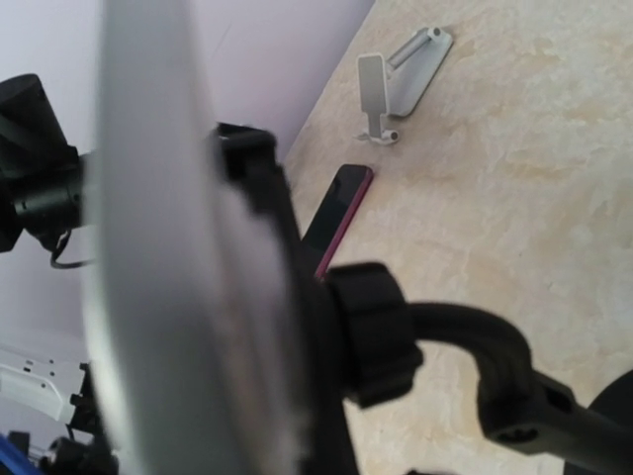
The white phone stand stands 6.1 cm high.
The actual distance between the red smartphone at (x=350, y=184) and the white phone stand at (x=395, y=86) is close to 13.3 cm.
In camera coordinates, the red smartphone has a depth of 55.3 cm.
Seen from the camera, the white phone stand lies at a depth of 57.5 cm.
